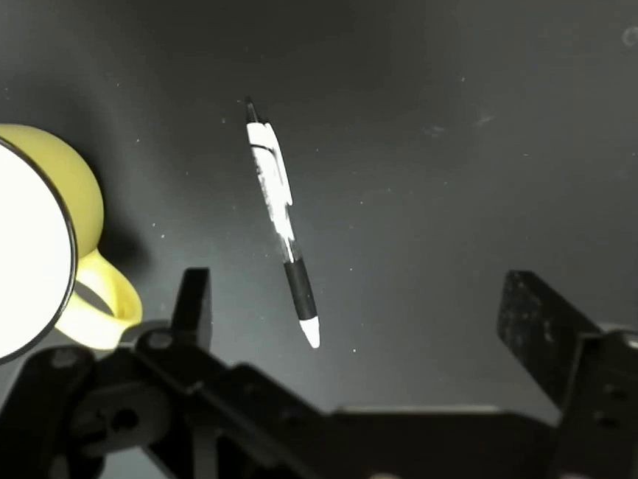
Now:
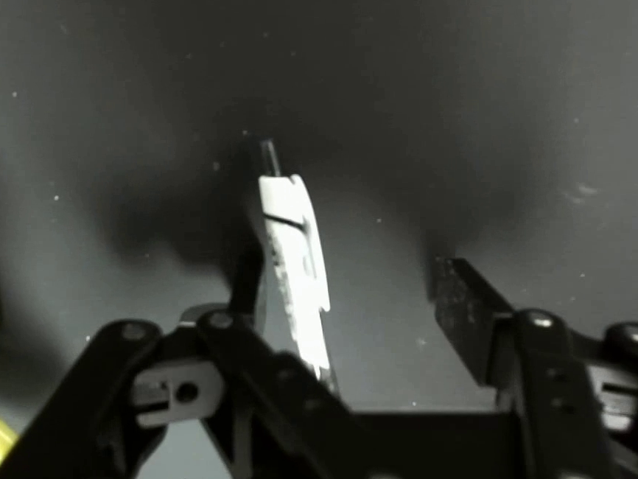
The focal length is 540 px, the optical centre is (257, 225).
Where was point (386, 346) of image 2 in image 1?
[329, 227]
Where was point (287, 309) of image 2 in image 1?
[266, 201]
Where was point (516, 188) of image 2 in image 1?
[395, 126]
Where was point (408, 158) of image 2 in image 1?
[329, 110]
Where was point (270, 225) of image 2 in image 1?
[253, 150]
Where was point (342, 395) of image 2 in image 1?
[306, 260]
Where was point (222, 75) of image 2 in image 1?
[223, 69]
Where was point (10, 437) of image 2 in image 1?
[116, 269]
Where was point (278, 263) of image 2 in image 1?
[259, 172]
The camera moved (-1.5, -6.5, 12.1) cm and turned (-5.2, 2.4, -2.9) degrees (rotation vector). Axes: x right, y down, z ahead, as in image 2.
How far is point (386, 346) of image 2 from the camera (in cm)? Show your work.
Same point in image 1: (329, 227)
Lens distortion: small
With the camera's turn undone = (329, 227) rotated by (5.2, -2.4, 2.9) degrees = (307, 181)
Shift in y = 181 − 346 = -165 px
Pixels from centre = 181 − 225 = -44 px
Depth = (focal length × move down − pixels from centre × move ahead) ÷ shift = (540 × (-6.5) − (-44) × 12.1) ÷ (-165) = (-3510 − (-532.4)) ÷ (-165) = -2977.6 ÷ (-165) = 18.0 cm
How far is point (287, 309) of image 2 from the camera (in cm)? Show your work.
Same point in image 1: (266, 201)
Lens distortion: small
With the camera's turn undone = (266, 201) rotated by (5.2, -2.4, 2.9) degrees = (246, 151)
Shift in y = 151 − 309 = -158 px
Pixels from centre = 151 − 225 = -74 px
Depth = (focal length × move down − pixels from centre × move ahead) ÷ shift = (540 × (-6.5) − (-74) × 12.1) ÷ (-158) = (-3510 − (-895.4)) ÷ (-158) = -2614.6 ÷ (-158) = 16.5 cm
